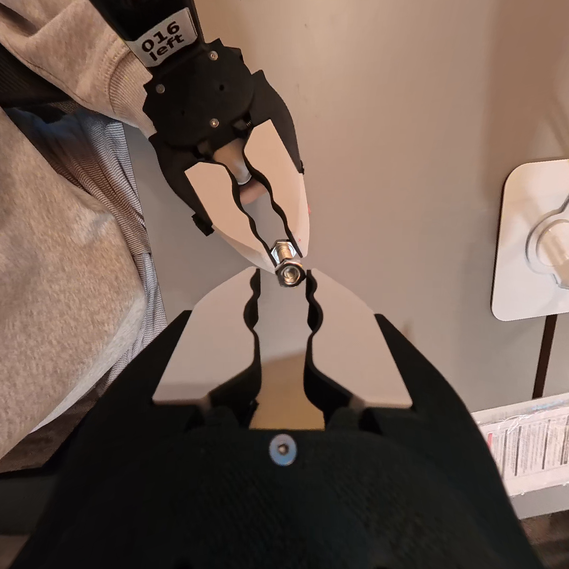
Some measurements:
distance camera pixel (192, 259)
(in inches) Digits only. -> 12.3
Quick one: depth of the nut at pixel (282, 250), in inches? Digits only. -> 6.6
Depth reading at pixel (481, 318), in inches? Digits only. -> 14.7
